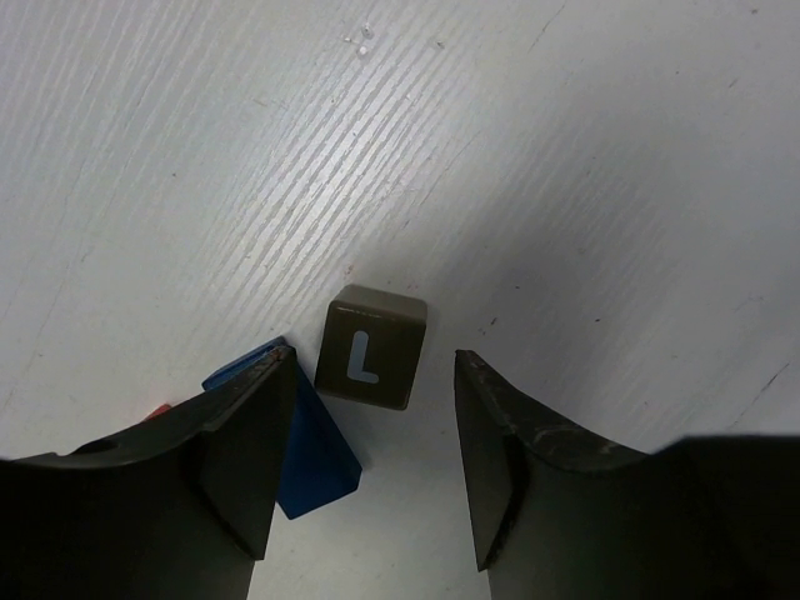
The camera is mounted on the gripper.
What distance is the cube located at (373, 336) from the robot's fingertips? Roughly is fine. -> 1 cm
